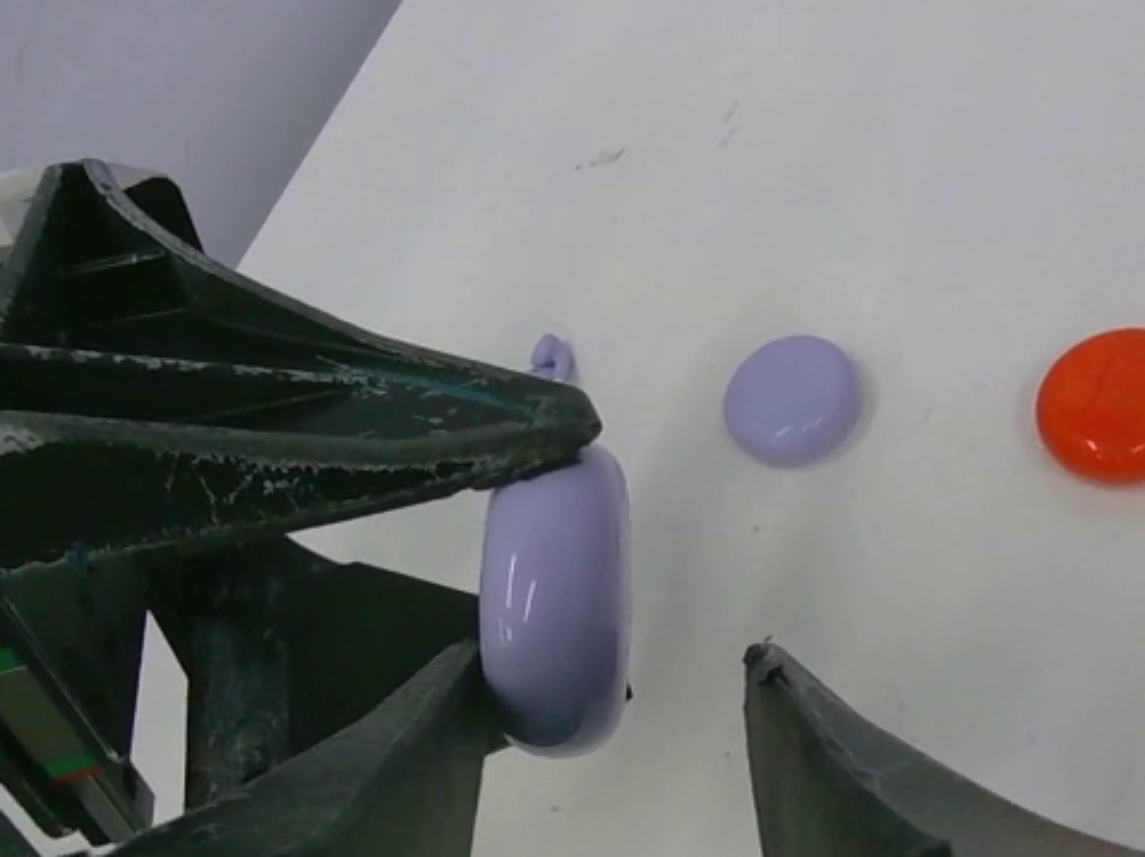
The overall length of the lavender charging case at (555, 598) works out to 4.1 cm.
